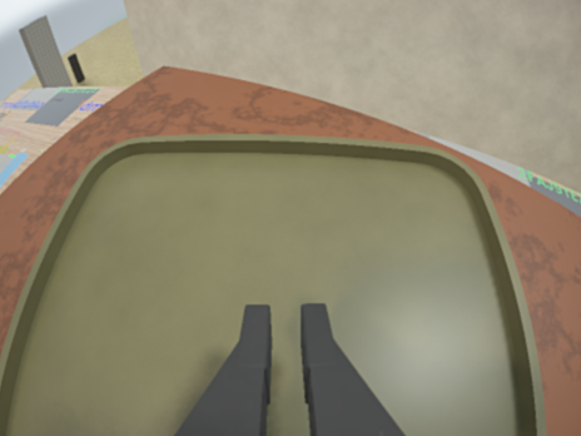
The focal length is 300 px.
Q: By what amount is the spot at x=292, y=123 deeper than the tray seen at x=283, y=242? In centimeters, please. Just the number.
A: 6.8
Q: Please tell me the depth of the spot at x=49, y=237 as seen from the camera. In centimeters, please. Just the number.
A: 14.0
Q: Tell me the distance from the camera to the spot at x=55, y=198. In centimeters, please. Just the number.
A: 17.6
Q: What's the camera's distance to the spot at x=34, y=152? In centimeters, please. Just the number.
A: 21.6
